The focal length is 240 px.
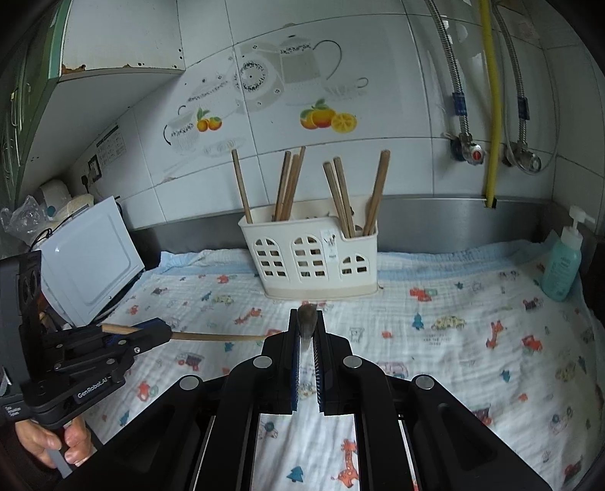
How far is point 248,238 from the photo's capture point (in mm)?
342

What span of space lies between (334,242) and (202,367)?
258 mm

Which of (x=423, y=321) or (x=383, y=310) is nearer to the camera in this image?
(x=423, y=321)

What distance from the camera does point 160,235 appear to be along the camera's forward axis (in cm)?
59.2

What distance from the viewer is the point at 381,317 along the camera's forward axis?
0.31 meters

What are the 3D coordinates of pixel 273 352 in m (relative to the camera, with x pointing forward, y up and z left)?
(0.085, -0.041, 0.011)

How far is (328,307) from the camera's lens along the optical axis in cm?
34.5

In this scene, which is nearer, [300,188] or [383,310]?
[383,310]

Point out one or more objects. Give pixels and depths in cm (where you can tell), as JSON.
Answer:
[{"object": "white board", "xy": [89, 261]}, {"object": "holder", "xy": [309, 261], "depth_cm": 33.6}, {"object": "teal soap bottle", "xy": [563, 261]}, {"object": "printed cloth", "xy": [476, 342], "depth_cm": 22.3}]

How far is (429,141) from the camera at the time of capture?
345 millimetres

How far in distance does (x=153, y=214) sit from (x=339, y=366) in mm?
690

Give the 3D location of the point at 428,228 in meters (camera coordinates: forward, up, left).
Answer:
(0.397, 0.035, -0.237)

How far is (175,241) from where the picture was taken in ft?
1.91

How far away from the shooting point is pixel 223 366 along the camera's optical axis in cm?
28.0

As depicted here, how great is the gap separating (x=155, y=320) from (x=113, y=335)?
0.147ft

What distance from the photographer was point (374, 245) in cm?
31.4

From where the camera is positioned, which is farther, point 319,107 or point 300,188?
point 300,188

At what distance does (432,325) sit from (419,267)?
0.451 feet
